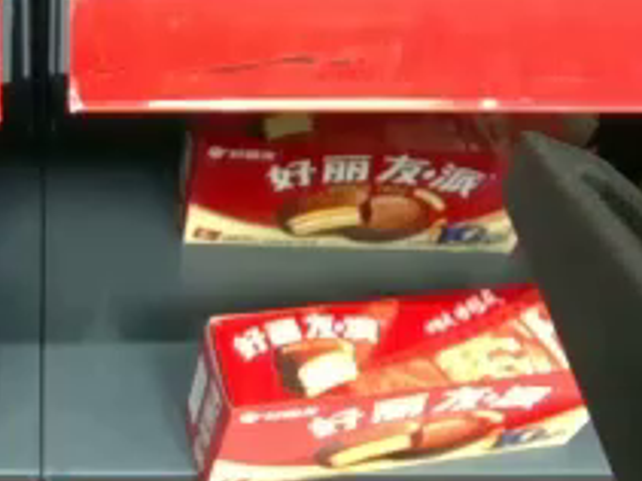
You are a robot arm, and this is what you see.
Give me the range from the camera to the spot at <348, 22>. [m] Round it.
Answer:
Approx. 0.28m
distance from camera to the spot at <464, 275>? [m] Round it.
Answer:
Approx. 0.67m
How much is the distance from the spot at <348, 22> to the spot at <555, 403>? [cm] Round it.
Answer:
Approx. 35cm
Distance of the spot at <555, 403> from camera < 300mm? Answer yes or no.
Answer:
No
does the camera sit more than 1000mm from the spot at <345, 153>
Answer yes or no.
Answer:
No
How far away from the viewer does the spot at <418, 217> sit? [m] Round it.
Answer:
Approx. 0.66m
